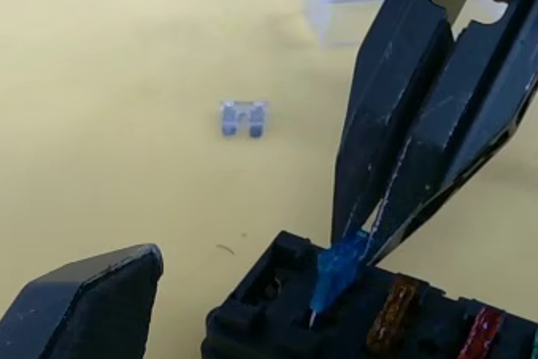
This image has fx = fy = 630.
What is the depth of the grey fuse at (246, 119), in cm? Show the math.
Actual size ≈ 1.7 cm
Opposite edges: (221, 119), (265, 119)
Size in the image = 265 − 221 = 44 px
Distance = focal length × actual size ÷ size in the image = 630 × 1.7 ÷ 44 = 24.3 cm
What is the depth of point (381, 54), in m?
0.13
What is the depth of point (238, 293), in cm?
14.1
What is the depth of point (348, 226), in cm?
13.3
